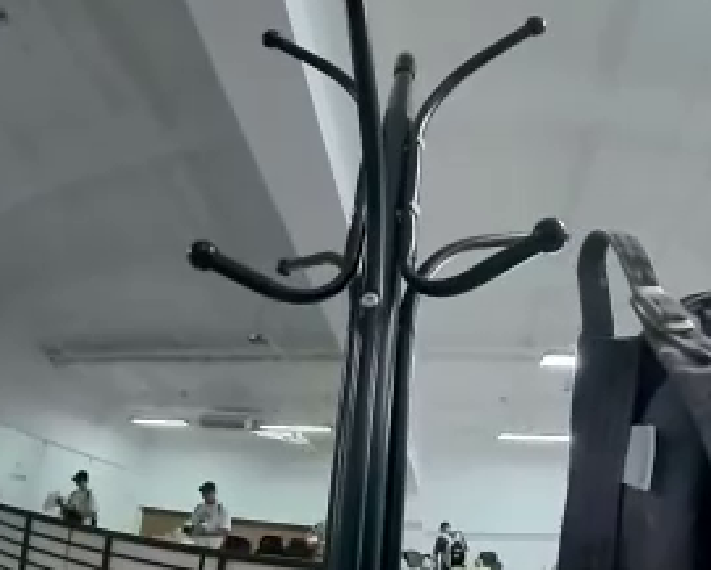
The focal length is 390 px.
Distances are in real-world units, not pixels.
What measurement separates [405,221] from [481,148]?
2519mm

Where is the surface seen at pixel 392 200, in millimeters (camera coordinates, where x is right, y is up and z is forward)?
(28, 66, 319)

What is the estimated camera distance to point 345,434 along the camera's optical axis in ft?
0.727

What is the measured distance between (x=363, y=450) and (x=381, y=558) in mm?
64

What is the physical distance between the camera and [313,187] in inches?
48.64

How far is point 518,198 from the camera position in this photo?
2806mm

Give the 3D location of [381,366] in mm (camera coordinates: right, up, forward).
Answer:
(16, -51, 247)

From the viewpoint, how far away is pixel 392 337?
26.3cm

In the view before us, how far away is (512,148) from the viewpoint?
252.3 centimetres

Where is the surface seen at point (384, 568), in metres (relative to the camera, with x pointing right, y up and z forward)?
(0.014, -0.156, 0.181)

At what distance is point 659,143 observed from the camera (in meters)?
2.231

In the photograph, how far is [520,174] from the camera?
2.656 metres

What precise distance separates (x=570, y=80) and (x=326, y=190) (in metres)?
1.805

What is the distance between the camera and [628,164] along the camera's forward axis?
240.9 cm

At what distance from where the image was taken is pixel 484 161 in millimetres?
2630
